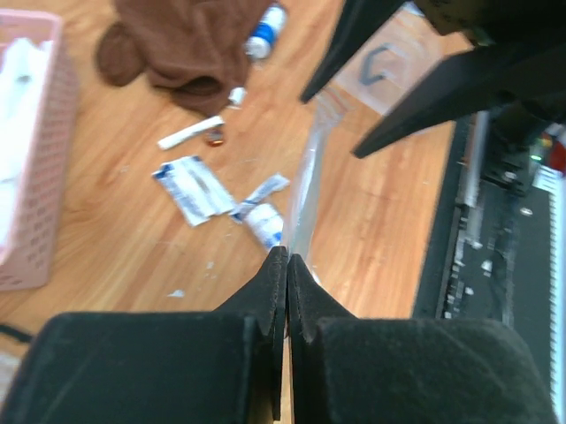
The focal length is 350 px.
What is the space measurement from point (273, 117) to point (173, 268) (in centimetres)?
23.8

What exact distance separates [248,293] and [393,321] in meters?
0.064

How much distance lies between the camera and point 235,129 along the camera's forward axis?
1.447ft

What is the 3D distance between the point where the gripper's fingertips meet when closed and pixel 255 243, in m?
0.226

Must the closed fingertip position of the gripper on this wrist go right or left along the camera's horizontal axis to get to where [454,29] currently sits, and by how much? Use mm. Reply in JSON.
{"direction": "right", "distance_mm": 86}

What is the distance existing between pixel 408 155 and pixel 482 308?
0.210 metres

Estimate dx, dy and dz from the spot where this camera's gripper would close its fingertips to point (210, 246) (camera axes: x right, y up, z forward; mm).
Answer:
(-81, -14, 214)

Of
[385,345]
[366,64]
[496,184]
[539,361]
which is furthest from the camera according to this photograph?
[366,64]

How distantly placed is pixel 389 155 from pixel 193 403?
0.464 m

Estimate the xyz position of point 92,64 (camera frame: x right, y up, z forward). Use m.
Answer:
(-0.261, 0.200, 0.455)

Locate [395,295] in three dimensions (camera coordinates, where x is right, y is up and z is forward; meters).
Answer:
(0.115, -0.086, 0.369)

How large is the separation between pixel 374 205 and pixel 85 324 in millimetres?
406

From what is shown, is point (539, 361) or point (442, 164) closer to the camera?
point (539, 361)

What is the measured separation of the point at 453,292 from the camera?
38.4 centimetres

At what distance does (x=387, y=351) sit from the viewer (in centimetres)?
3.2

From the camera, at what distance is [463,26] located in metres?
0.169

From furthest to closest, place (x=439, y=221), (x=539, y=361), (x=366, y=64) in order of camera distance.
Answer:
(x=366, y=64) > (x=439, y=221) > (x=539, y=361)

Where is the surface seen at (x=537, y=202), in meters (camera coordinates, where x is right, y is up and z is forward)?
(0.335, 0.017, 0.459)

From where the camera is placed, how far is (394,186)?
1.436 ft

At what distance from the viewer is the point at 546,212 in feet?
1.488

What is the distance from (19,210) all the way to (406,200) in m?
0.394

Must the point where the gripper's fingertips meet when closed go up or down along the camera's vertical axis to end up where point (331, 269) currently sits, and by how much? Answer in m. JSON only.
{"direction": "down", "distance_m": 0.040}

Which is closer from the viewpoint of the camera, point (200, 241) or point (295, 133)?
point (200, 241)

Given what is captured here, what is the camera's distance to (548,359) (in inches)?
14.15

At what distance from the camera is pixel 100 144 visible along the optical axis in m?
0.400

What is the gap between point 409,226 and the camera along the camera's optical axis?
0.413 meters
